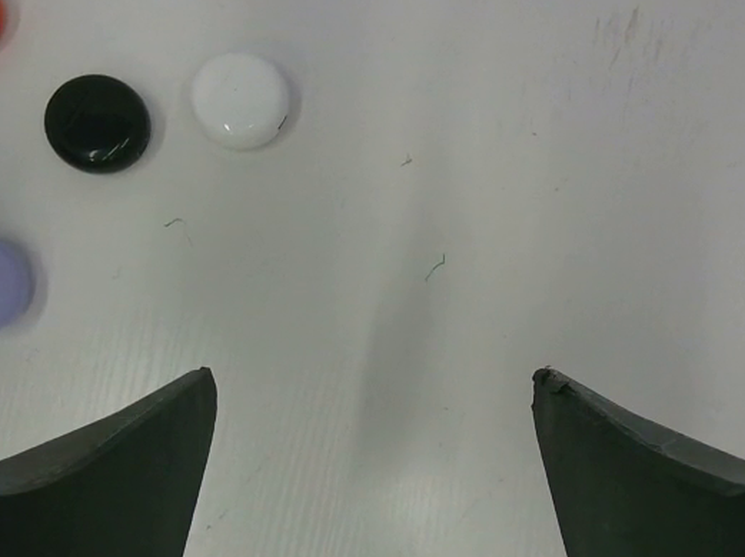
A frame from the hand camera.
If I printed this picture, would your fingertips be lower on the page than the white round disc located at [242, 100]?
yes
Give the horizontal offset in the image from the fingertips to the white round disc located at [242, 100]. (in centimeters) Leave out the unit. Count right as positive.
-6.5
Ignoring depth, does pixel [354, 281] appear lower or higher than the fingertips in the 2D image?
higher
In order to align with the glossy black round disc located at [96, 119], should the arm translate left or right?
left
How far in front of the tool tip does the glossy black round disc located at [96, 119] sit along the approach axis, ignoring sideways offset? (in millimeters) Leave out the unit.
161
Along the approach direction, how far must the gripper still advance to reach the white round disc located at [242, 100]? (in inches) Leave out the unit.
6.8
